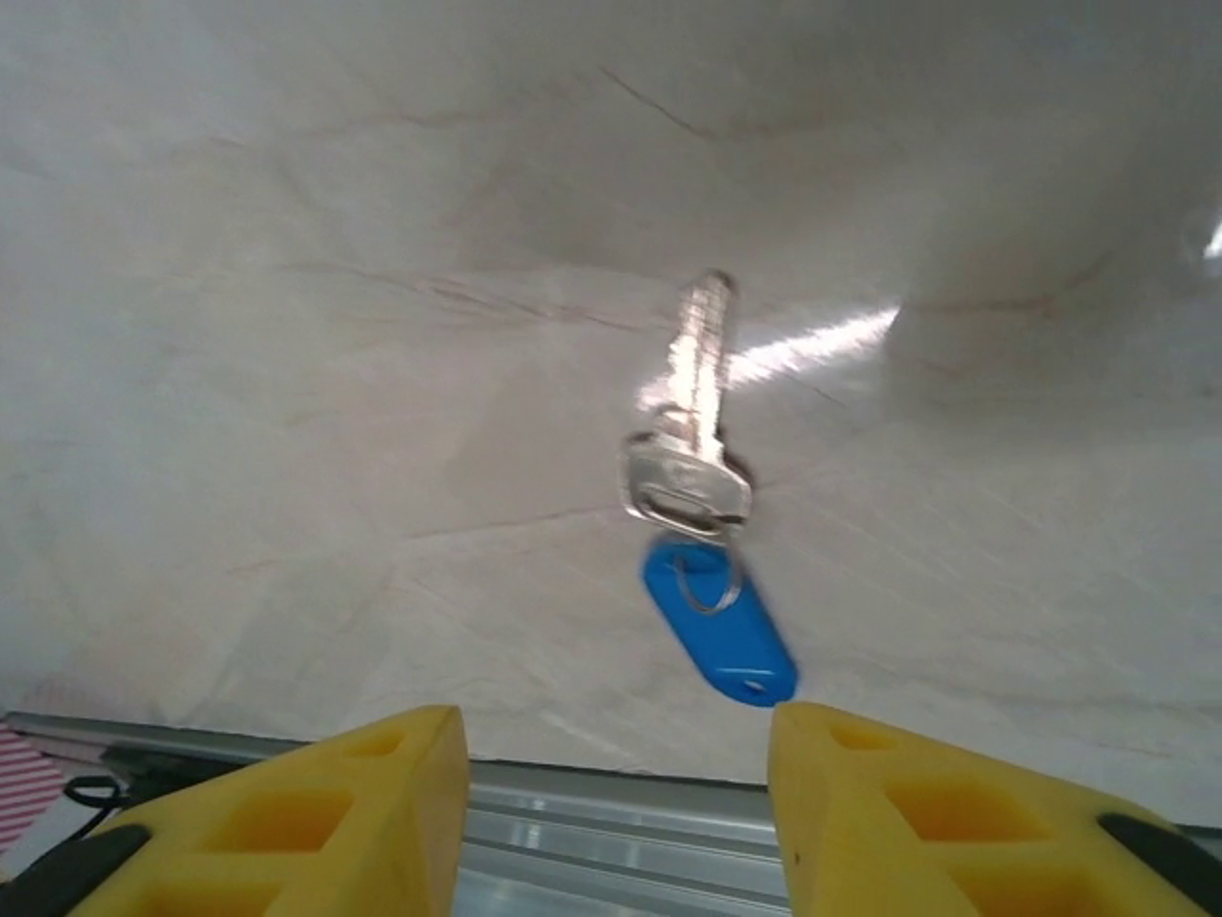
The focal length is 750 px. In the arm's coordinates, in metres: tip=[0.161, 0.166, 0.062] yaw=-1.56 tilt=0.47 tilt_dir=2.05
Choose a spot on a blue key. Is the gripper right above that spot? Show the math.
Blue key: at (711, 602)
Going straight down, the gripper lands at: (737, 486)
Offset right in the picture ≈ -0.001 m
Offset up in the picture ≈ -0.029 m
Picture right, in the arm's axes = (cos(yaw), sin(yaw)) = (cos(-1.56), sin(-1.56)) = (0.011, -1.000)
Picture up, in the arm's axes = (-sin(yaw), cos(yaw)) = (1.000, 0.011)
Move = offset right * picture right + offset up * picture up = -0.001 * (0.011, -1.000) + (-0.029) * (1.000, 0.011) = (-0.029, 0.001) m
Goal = tip + move = (0.161, 0.166) + (-0.029, 0.001) = (0.132, 0.167) m
Distance to move = sqrt((-0.029)^2 + 0.001^2) = 0.029 m
Lined up (within 0.02 m)? 0.029 >= 0.02, so no
